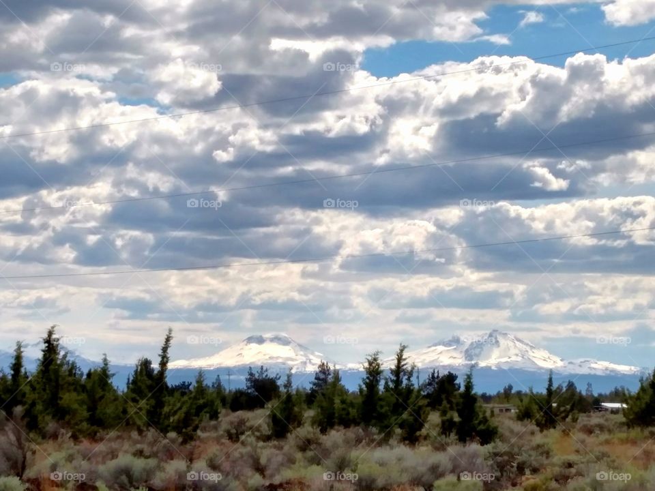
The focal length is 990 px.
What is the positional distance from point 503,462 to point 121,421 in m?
20.7

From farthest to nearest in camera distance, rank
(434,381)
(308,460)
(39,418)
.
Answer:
(434,381)
(39,418)
(308,460)

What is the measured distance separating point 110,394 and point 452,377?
21948 millimetres

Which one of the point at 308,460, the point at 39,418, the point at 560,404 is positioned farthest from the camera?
the point at 560,404

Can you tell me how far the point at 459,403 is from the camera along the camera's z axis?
4250 centimetres

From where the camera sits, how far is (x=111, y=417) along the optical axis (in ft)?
150

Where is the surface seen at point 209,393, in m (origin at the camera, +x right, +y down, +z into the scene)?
(-6.19, 7.76, 51.72)

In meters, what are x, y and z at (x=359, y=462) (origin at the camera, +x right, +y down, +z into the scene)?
(1.00, 6.68, 30.47)

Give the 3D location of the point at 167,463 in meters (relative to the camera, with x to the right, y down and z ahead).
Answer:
(-5.18, 7.06, 32.00)

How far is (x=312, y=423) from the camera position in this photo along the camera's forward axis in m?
45.9

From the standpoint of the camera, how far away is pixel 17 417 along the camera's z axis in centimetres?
3497

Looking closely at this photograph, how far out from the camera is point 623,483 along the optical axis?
84.0ft

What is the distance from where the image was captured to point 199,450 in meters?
38.2

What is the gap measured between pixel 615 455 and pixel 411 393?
42.5ft

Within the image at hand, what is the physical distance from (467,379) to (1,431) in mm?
19089

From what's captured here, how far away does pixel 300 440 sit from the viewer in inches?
1537

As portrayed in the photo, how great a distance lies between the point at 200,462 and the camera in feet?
105

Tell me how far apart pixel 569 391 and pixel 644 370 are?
13.5 feet

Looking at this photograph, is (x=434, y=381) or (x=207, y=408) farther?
(x=434, y=381)

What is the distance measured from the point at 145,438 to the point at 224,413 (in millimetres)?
20831

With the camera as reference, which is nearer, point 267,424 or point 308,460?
point 308,460

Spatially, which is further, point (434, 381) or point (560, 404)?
point (434, 381)

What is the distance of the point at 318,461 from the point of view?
3259 centimetres
